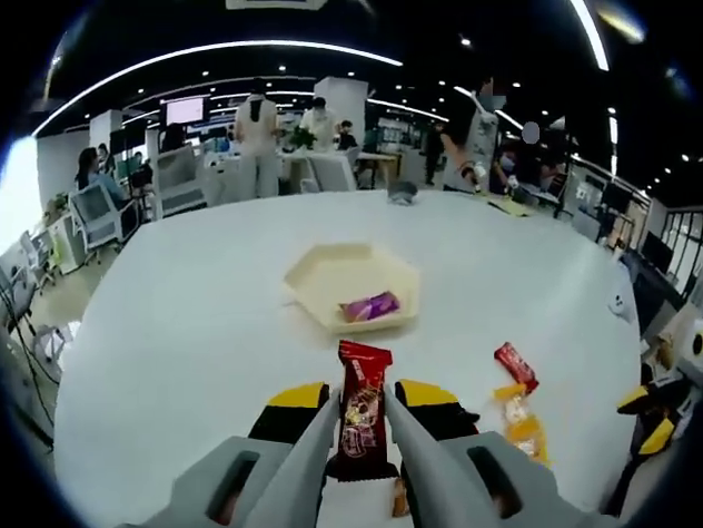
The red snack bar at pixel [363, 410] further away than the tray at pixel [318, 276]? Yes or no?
No
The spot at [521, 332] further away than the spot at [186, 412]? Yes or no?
Yes
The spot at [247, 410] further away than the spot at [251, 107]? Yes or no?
No
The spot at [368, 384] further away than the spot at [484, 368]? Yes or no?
No
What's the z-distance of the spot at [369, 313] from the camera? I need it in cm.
30.7
